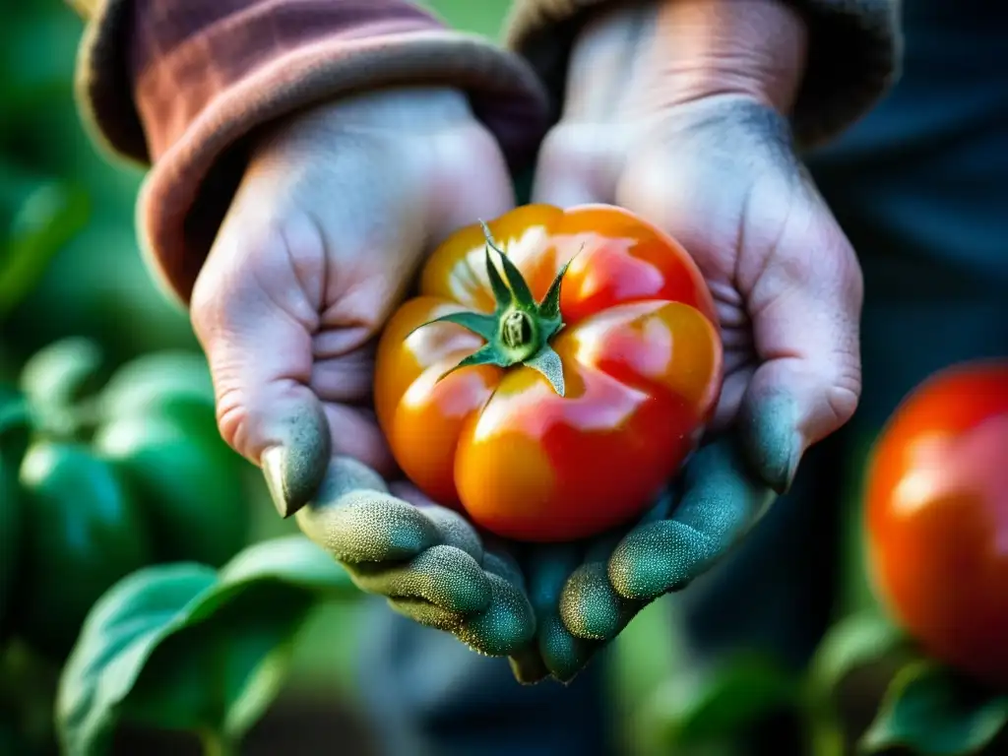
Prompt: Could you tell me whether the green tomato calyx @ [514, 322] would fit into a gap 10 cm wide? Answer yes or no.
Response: yes

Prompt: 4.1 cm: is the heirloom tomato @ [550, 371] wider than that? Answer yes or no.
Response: yes

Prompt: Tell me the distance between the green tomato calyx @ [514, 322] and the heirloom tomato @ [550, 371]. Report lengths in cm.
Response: About 1.7 cm apart.

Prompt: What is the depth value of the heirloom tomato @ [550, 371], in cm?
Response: 41.5 cm.

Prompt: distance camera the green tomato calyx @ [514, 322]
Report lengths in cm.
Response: Its depth is about 42.4 cm.

